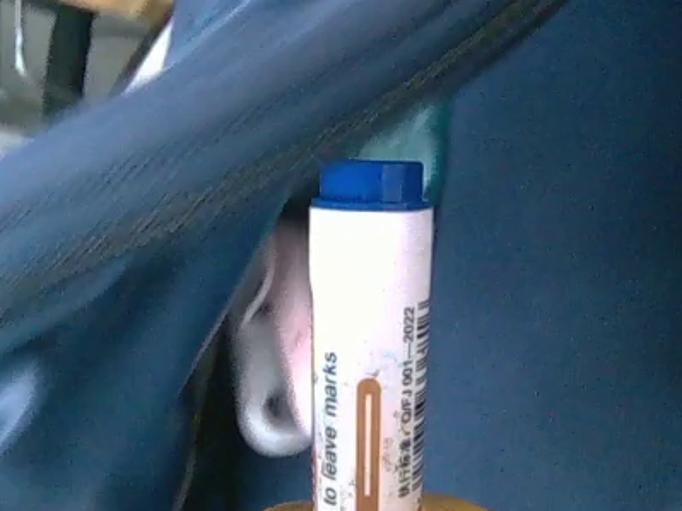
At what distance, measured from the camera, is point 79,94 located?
263.6 centimetres

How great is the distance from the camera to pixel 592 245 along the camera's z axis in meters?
0.136

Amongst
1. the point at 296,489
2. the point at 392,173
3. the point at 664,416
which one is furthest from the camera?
the point at 296,489

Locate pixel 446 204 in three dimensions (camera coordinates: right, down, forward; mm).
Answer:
(26, -12, 165)

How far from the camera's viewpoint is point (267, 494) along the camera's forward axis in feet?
0.680

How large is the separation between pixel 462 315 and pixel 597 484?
48mm

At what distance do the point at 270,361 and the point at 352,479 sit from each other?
0.122 metres

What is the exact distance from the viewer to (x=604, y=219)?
5.31 inches

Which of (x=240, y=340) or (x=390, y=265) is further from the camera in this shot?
(x=240, y=340)

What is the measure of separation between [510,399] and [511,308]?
2.0 centimetres

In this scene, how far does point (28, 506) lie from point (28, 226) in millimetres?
64

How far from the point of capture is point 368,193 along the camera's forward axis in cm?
7.3

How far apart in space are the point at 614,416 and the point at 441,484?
4.5cm

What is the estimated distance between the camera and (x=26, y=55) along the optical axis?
2.663 meters

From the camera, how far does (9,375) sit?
104mm

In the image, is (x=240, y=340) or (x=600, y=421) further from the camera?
(x=240, y=340)

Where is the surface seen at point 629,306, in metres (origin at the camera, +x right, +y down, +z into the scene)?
(0.057, 0.010, 0.129)

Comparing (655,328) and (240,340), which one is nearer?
(655,328)

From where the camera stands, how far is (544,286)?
0.471ft

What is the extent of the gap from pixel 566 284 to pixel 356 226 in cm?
8.3

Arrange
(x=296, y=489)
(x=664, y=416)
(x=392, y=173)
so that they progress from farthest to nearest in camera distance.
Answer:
(x=296, y=489)
(x=664, y=416)
(x=392, y=173)

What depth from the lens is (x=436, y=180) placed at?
16.8 cm

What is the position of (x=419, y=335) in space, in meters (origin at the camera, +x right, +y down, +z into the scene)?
(0.009, 0.009, 0.078)
